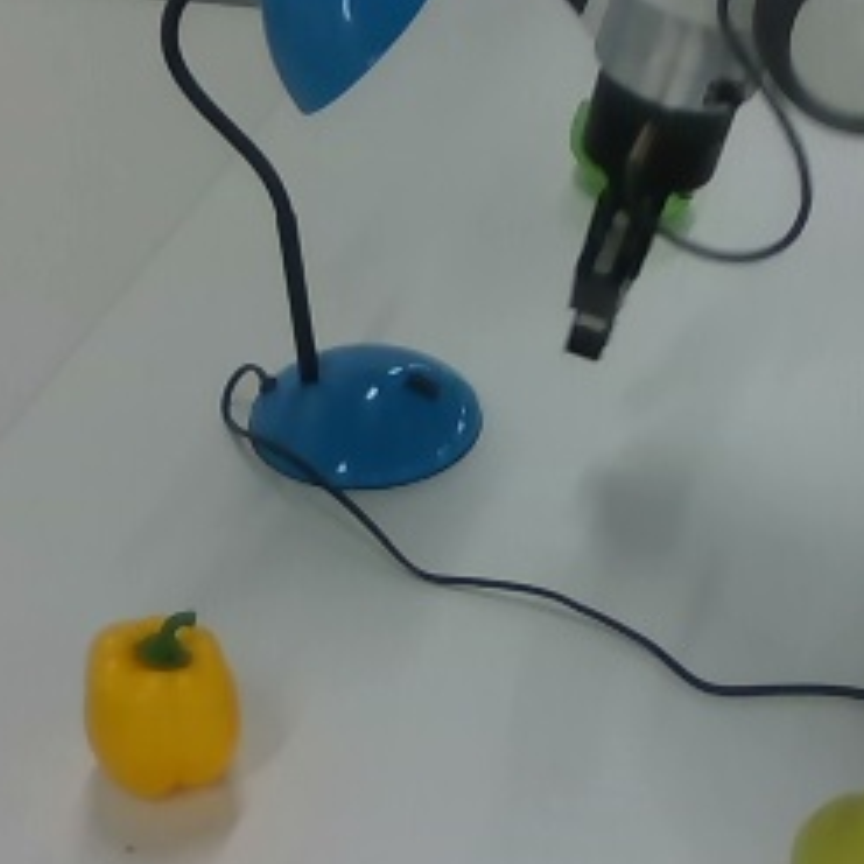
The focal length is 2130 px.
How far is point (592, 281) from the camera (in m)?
1.117
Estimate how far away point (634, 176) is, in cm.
109.7
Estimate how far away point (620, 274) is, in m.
1.105
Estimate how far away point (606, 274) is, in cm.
110.6
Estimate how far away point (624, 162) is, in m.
1.096
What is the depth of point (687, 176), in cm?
109.8
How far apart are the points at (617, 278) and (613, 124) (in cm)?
7.9
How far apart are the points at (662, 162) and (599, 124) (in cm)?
3.9
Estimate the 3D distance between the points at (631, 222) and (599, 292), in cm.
4.1
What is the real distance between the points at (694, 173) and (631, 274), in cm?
7.6
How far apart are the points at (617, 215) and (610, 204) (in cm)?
0.7
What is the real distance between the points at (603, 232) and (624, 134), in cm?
5.7
